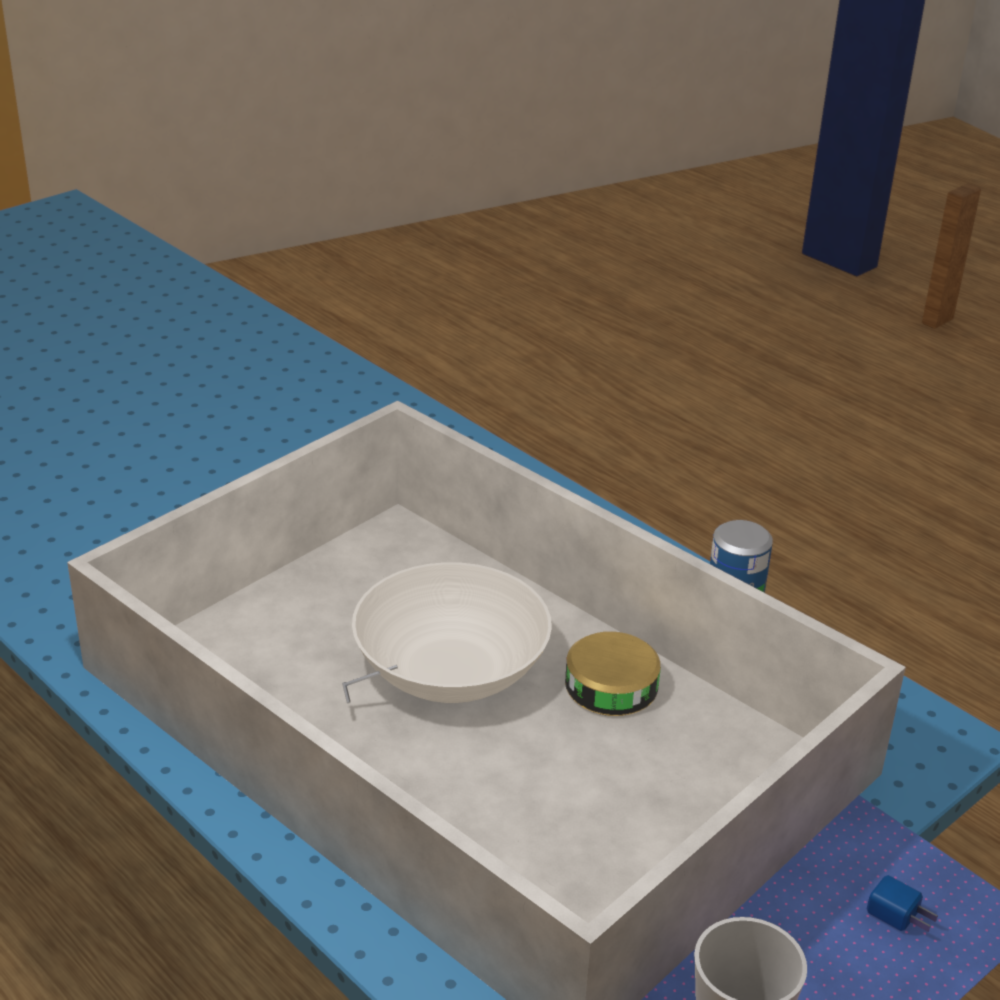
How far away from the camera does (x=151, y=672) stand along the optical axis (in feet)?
4.405

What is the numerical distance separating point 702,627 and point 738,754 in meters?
0.121

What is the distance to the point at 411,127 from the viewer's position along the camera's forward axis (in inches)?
141.86

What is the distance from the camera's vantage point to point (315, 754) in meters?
1.199

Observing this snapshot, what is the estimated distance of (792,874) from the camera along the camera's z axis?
125.5cm

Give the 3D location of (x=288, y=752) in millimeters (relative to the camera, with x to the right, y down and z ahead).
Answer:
(-166, 198, 1228)

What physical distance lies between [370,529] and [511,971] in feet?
1.994

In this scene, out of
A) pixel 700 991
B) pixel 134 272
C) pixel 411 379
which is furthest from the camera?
pixel 411 379

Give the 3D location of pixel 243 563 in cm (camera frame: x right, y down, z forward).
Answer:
(-24.9, 6.2, 152.6)

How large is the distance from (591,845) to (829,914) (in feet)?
0.636

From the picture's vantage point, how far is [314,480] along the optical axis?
1.554 m

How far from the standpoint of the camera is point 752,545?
1.399 m

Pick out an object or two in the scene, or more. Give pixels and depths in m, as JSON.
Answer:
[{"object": "bowl", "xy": [451, 630], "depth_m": 1.485}, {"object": "can", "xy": [612, 673], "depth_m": 1.396}]

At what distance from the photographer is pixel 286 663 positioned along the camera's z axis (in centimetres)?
144.8

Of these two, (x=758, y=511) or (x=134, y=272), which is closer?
(x=134, y=272)

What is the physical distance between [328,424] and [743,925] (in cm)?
89.0

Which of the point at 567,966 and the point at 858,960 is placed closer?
the point at 567,966

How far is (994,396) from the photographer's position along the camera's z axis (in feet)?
10.261
